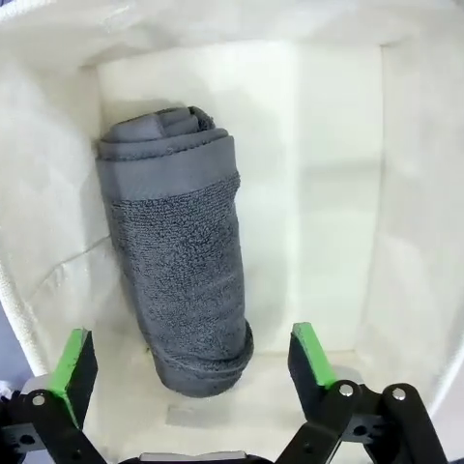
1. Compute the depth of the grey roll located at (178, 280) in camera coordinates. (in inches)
Maybe 7.9 in.
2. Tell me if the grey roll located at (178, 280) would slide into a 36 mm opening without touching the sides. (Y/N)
N
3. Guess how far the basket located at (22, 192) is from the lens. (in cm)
The basket located at (22, 192) sits about 16.2 cm away.
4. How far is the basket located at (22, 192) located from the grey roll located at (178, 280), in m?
Roughly 0.098 m in a straight line.
